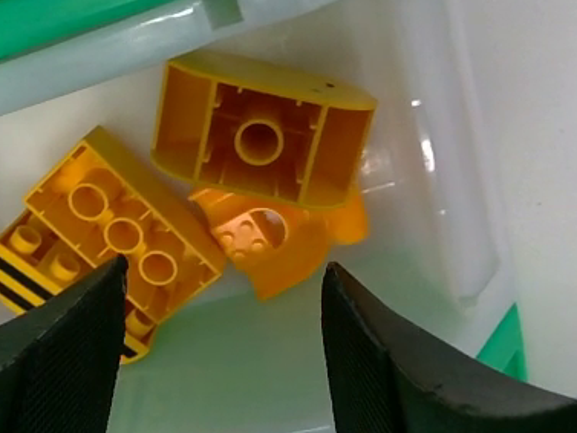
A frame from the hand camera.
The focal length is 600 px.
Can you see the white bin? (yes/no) Yes
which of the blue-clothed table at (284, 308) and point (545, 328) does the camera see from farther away Not in the image
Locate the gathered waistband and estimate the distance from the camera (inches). Not in this picture
